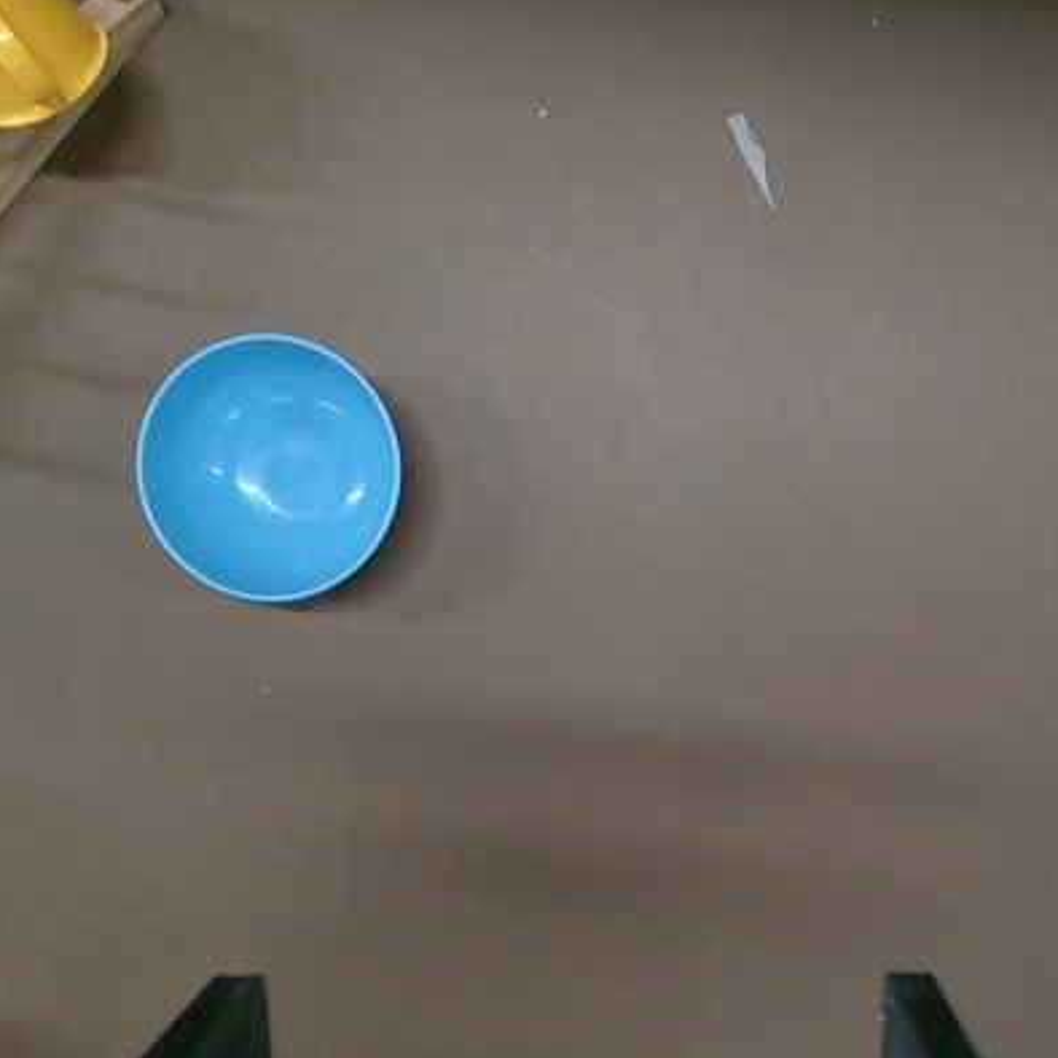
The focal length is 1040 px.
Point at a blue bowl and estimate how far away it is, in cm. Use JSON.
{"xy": [269, 463], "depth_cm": 55.7}
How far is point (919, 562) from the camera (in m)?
0.574
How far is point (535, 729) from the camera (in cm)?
58.1
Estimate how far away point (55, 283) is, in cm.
56.6
